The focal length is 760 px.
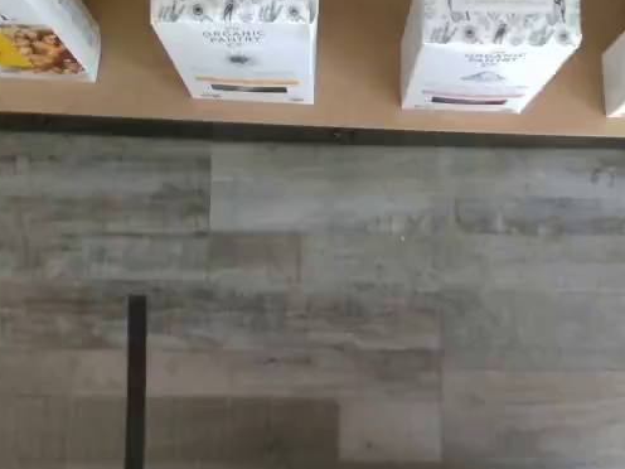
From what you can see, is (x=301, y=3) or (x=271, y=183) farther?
(x=271, y=183)

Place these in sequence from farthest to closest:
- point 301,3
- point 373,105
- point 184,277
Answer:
point 184,277
point 373,105
point 301,3

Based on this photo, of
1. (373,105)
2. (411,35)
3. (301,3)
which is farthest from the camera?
(373,105)

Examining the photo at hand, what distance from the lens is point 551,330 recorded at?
30.93 inches

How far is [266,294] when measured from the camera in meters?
0.799

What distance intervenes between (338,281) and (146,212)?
0.215 meters

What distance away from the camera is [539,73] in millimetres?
629

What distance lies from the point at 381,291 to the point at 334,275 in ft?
0.171

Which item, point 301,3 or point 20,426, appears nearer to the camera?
point 301,3

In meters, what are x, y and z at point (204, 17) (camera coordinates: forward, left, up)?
(0.576, 0.080, 0.161)

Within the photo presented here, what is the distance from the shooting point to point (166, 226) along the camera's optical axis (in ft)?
2.663

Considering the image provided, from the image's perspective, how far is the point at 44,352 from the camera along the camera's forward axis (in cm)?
79.5

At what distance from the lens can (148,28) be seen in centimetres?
76.6

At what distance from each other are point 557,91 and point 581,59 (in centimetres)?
4.1

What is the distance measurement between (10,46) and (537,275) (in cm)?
54.9

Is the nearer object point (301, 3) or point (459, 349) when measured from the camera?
point (301, 3)

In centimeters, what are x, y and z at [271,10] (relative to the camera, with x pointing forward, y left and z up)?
(57.5, 3.0, 16.7)

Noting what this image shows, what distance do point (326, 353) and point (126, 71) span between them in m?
0.345

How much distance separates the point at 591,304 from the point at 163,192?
1.539 feet

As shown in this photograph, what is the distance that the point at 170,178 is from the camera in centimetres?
82.0

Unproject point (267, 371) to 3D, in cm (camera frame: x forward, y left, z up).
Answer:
(78.7, 4.6, -14.2)

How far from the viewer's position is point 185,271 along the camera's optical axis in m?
0.804

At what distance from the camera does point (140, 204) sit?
0.816 metres
